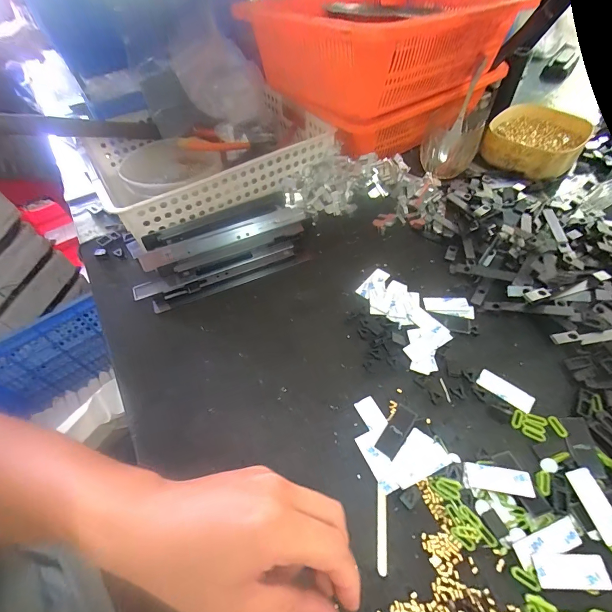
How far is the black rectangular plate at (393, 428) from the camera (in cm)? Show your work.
Opposite edges: (410, 409), (382, 453)
True span ~ 4.9 cm
Span in pixels = sqrt((410 - 382)**2 + (453 - 409)**2) = 52 px
Focal length ~ 340 px
Depth = focal length * true span / span in pixels = 340 * 4.9 / 52 = 32.0 cm
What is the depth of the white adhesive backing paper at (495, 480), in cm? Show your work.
Opposite edges: (464, 473), (533, 485)
True span ~ 5.9 cm
Span in pixels = sqrt((533 - 464)**2 + (485 - 473)**2) = 70 px
Depth = focal length * true span / span in pixels = 340 * 5.9 / 70 = 28.7 cm
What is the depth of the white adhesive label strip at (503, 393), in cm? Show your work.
Opposite edges: (479, 375), (533, 407)
True span ~ 6.2 cm
Span in pixels = sqrt((533 - 479)**2 + (407 - 375)**2) = 63 px
Depth = focal length * true span / span in pixels = 340 * 6.2 / 63 = 33.5 cm
